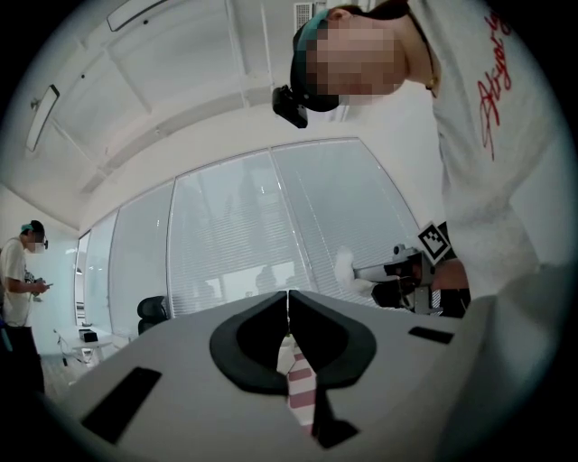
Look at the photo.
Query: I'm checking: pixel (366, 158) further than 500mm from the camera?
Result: Yes.
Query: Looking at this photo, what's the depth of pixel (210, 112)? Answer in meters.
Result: Around 1.567m.
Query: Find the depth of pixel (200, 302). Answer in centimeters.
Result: The depth is 82.6cm.
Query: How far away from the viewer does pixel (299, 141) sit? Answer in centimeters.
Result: That's 135.7cm.
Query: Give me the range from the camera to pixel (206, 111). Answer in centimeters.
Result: Roughly 152.2cm from the viewpoint.
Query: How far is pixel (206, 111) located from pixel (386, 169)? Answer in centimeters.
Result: About 263.0cm.
